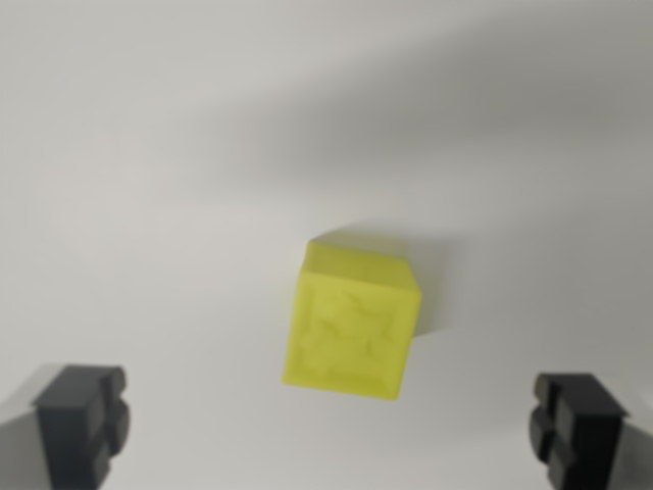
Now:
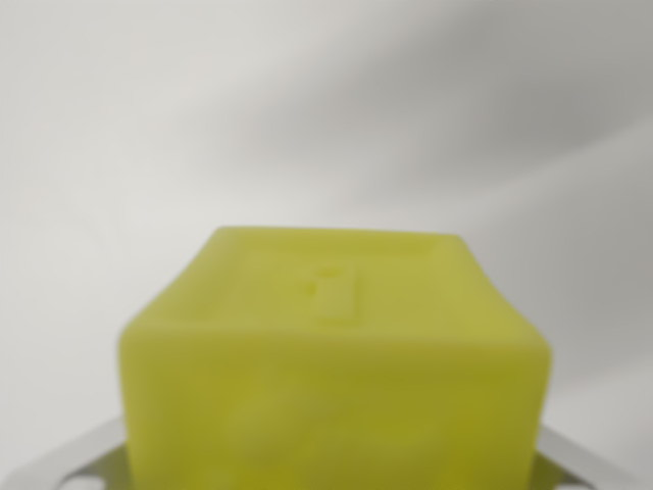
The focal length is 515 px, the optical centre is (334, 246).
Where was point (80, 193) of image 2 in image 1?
[89, 255]
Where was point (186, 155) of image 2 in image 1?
[202, 234]
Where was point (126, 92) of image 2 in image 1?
[152, 166]
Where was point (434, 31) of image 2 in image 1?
[464, 154]
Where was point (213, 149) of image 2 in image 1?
[231, 232]
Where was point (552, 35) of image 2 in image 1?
[576, 175]
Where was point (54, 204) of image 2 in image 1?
[61, 262]
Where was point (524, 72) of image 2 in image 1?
[545, 205]
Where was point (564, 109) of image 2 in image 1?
[577, 244]
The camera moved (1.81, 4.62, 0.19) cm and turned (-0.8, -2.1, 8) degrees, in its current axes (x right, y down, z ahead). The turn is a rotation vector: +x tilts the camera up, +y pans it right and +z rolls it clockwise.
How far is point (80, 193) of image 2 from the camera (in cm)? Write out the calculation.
Same point in image 1: (89, 255)
Lens distortion: small
With the camera's turn undone = (89, 255) rotated by (0.8, 2.1, -8) degrees = (115, 280)
Shift in y = 280 - 193 = 87 px
Pixels from centre = 280 - 246 = 34 px
Depth = (focal length × move down - pixels from centre × move ahead) / shift = (515 × 4.62 - 34 × 0.19) / 87 = (2379.3 - 6.46) / 87 = 2372.84 / 87 = 27.3 cm
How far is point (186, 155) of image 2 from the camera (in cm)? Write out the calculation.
Same point in image 1: (202, 234)
Lens distortion: small
With the camera's turn undone = (202, 234) rotated by (0.8, 2.1, -8) degrees = (221, 244)
Shift in y = 244 - 155 = 89 px
Pixels from centre = 244 - 246 = -2 px
Depth = (focal length × move down - pixels from centre × move ahead) / shift = (515 × 4.62 - (-2) × 0.19) / 89 = (2379.3 - (-0.38)) / 89 = 2379.68 / 89 = 26.7 cm
